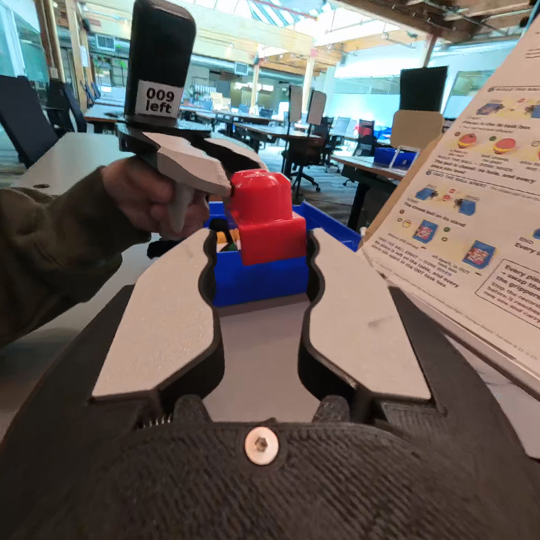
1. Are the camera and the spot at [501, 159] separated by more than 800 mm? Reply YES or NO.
NO.
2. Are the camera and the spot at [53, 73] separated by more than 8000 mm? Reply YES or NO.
NO.
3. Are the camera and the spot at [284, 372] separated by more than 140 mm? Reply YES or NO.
YES.
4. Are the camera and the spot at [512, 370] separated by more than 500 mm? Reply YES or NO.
NO.
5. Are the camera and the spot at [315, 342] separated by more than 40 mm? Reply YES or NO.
YES.
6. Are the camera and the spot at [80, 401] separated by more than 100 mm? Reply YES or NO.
NO.
